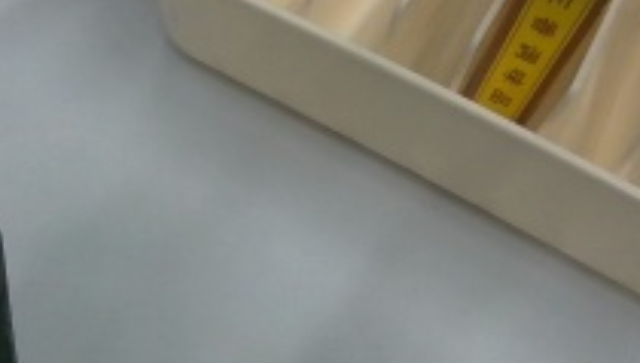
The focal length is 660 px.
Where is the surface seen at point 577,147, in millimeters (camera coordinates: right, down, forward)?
(91, -11, 246)

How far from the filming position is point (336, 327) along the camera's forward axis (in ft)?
0.649

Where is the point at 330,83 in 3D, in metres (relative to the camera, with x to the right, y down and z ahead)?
(0.003, -0.029, 0.205)

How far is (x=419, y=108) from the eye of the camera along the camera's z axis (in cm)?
19.1

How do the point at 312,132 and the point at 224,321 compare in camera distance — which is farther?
the point at 312,132

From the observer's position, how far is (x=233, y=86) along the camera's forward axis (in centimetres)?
24.0

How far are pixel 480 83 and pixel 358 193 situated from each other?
55 mm

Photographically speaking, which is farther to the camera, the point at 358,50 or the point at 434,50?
the point at 434,50

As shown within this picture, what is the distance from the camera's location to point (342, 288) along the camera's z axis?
205 mm

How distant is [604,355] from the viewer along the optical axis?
20.8 centimetres

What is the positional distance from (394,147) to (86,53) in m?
0.117

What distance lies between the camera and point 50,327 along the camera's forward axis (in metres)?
0.183

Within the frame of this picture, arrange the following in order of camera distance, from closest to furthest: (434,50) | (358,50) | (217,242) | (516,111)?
(358,50), (217,242), (516,111), (434,50)

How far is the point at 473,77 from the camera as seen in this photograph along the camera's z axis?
0.768 ft

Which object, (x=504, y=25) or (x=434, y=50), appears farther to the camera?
(x=434, y=50)

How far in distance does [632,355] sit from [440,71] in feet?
0.381

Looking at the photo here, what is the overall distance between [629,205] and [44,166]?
0.572ft

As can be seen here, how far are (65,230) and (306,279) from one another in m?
0.077

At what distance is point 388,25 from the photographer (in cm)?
25.8

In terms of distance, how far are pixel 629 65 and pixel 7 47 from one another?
0.232 metres

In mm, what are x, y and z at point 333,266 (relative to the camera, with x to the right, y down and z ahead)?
(4, 27, 209)

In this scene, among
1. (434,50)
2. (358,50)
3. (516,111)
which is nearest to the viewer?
(358,50)

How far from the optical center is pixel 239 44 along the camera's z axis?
21.3cm
